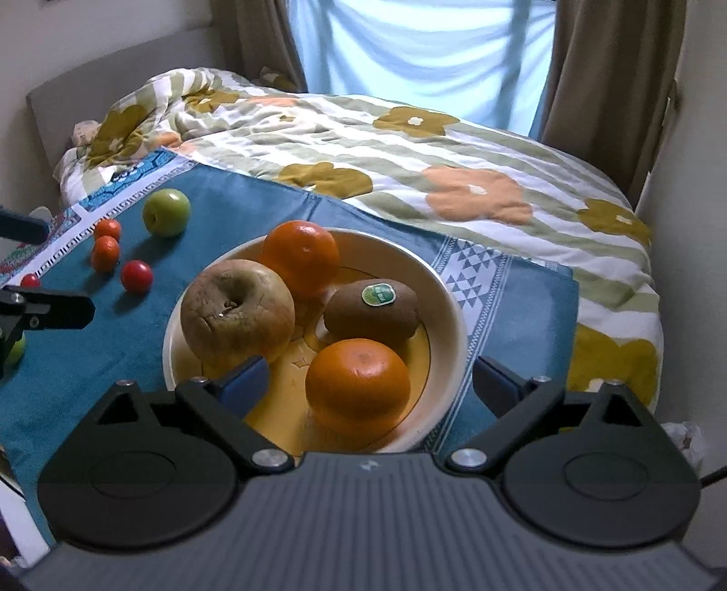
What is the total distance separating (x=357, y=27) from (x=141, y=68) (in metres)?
1.035

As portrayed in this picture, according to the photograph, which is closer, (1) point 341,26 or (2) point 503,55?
(2) point 503,55

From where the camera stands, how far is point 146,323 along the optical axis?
0.793 ft

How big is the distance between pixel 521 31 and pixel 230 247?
144.6 cm

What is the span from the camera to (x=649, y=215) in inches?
34.77

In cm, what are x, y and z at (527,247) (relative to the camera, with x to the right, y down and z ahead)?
(32.5, -6.6, 63.3)

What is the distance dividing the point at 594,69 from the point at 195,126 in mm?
1478

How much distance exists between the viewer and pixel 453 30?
1143mm

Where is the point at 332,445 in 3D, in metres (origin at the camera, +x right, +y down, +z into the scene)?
(-0.020, 0.095, 0.178)

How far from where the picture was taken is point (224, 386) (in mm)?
92

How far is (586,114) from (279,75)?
149.9 cm

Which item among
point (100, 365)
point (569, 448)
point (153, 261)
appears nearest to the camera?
point (569, 448)

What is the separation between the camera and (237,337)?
0.173 m

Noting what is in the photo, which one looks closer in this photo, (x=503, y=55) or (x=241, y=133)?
(x=241, y=133)

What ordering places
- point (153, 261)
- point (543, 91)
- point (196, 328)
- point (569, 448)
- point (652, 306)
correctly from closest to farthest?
1. point (569, 448)
2. point (196, 328)
3. point (153, 261)
4. point (652, 306)
5. point (543, 91)

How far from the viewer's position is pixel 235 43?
1434 mm

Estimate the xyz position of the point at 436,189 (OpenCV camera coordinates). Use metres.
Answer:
(0.161, -0.209, 0.762)

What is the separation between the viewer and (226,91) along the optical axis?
1.256 meters

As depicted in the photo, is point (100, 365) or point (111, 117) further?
point (111, 117)

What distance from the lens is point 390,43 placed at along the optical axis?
4.251ft

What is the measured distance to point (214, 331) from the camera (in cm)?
17.1

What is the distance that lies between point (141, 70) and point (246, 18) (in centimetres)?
64.9

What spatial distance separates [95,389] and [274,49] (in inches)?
72.45
